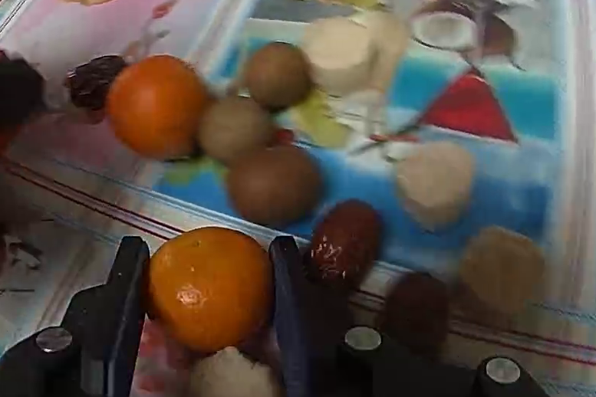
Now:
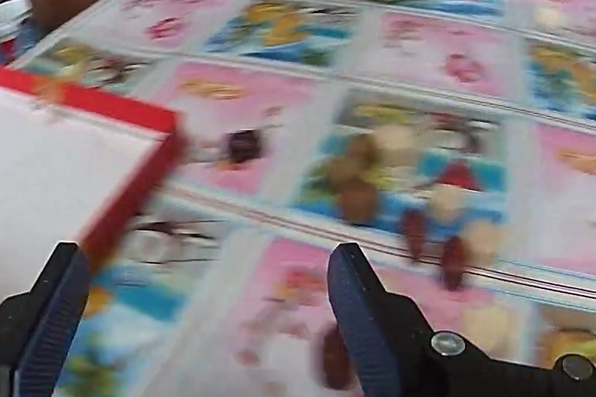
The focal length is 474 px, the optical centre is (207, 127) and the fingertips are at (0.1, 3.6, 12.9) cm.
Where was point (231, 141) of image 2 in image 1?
[87, 74]
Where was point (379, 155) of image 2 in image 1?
[310, 72]
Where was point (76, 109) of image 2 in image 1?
out of view
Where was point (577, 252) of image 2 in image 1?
out of view
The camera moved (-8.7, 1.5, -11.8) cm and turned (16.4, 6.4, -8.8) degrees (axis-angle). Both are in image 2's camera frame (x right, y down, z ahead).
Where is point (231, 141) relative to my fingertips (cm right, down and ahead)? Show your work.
Same point in image 1: (87, 74)
Lens distortion: small
Without the rotation = (87, 74) rotated by (-16.4, -6.4, 8.8) degrees = (27, 188)
Shift in x = 27 - 231 = -204 px
Pixels from centre = 27 - 207 = -180 px
Depth = (focal length * move right - pixels from centre * move ahead) / shift = (474 * (-8.7) - (-180) * (-11.8)) / (-204) = (-4123.8 - 2124) / (-204) = -6247.8 / (-204) = 30.6 cm
Right of the camera = (x - centre x) * depth / focal length = (231 - 207) * 30.6 / 474 = 1.5 cm
Down from the camera = (y - centre y) * depth / focal length = (141 - 127) * 30.6 / 474 = 0.9 cm
From the fingertips = (right, down, depth) - fingertips = (1.5, 0.9, 30.6) - (0.1, 3.6, 12.9) = (1.4, -2.7, 17.7) cm
Would the fingertips close on that exact spot? no
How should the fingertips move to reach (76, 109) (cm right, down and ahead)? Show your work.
Same point in image 1: out of view, so can't triangulate
Depth by eye: about 34.5 cm
Right of the camera: about -9.9 cm
Down from the camera: about -1.3 cm
From the fingertips = (right, down, depth) - fingertips = (-9.9, -1.3, 34.5) - (0.1, 3.6, 12.9) = (-10.0, -4.9, 21.6) cm
Would the fingertips close on that exact spot? no
